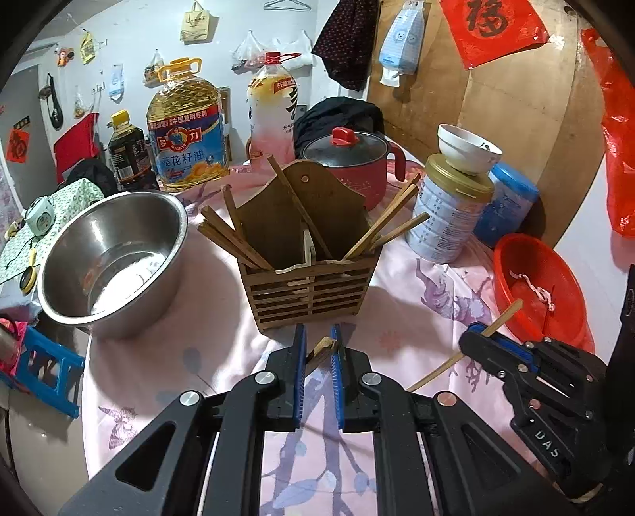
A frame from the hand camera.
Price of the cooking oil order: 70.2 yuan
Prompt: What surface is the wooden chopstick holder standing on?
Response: It is on a table covered with a pale pink patterned tablecloth.

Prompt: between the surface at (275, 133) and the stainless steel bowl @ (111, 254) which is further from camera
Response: surface at (275, 133)

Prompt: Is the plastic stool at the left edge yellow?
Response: No, it's blue.

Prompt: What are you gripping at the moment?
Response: A wooden chopstick, it seems.

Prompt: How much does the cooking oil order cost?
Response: 70.2 yuan

